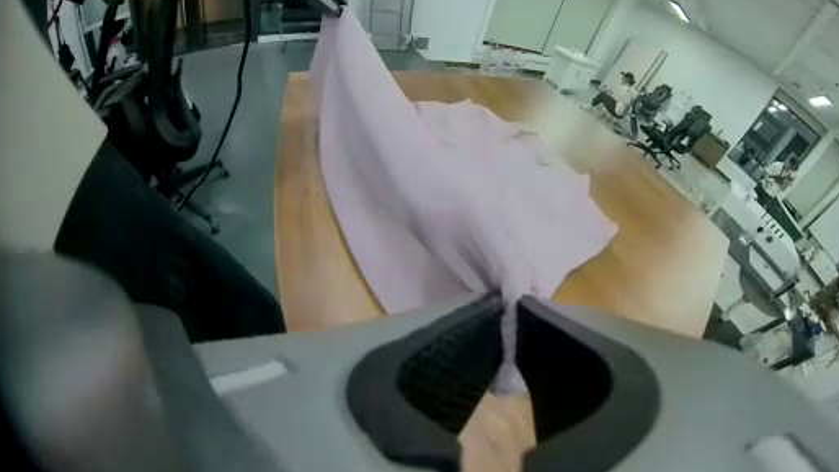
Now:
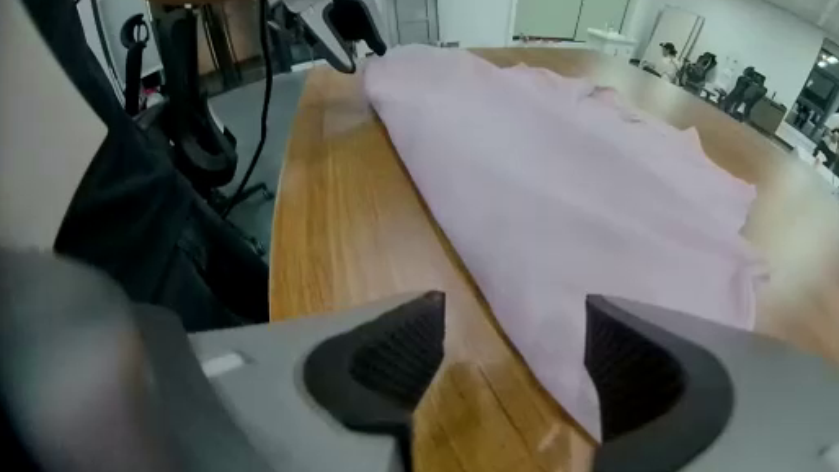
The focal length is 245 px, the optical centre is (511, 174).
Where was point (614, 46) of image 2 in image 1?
[577, 67]
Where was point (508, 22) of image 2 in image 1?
[480, 27]
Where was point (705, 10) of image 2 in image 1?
[670, 46]
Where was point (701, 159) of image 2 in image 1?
[584, 200]
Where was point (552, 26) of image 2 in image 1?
[522, 38]
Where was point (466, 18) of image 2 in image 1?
[439, 17]
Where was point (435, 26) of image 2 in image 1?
[407, 19]
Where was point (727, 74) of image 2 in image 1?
[679, 107]
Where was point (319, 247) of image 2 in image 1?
[309, 238]
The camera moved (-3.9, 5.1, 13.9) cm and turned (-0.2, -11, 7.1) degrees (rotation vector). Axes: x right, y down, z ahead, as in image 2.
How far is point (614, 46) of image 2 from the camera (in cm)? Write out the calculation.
Match in image 1: (577, 67)
Lens distortion: too large to triangulate
Estimated depth ≈ 387.5 cm
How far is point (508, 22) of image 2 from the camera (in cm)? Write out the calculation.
Match in image 1: (480, 27)
Lens distortion: too large to triangulate
Estimated depth ≈ 357.4 cm
